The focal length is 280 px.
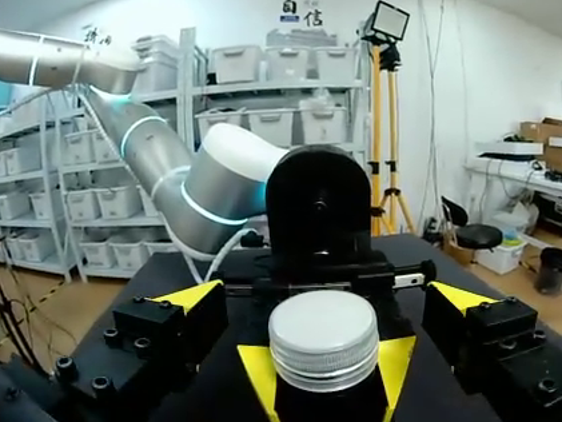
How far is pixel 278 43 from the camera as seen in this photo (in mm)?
1966

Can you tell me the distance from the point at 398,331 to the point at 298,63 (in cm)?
180.0

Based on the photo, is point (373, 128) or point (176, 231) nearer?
point (176, 231)

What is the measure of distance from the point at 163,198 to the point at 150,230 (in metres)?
1.67

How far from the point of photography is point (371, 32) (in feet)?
4.23

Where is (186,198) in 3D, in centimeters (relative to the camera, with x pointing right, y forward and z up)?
(-11.8, 33.6, 1.4)

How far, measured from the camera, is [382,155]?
83.97 inches

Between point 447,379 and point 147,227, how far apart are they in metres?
1.97

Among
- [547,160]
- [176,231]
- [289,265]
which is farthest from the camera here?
[547,160]

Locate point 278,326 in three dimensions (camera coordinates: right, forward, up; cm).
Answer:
(-0.2, 9.3, -4.0)

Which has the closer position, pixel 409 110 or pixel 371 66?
pixel 371 66

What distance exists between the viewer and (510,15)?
5.843 feet

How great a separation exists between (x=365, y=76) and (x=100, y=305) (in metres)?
2.30

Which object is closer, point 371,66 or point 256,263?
point 256,263

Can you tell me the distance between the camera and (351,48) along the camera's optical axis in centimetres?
155.5

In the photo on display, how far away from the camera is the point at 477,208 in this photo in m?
2.25

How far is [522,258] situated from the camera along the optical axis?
1690 millimetres

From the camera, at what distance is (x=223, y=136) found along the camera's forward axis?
318mm

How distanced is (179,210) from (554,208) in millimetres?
3355

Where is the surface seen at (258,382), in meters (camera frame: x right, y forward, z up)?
(-0.012, 0.100, -0.070)

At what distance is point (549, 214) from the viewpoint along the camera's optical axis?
199.9cm

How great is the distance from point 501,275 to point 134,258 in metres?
2.62

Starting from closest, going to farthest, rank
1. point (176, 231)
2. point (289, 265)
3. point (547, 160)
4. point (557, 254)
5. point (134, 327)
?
1. point (134, 327)
2. point (289, 265)
3. point (176, 231)
4. point (557, 254)
5. point (547, 160)
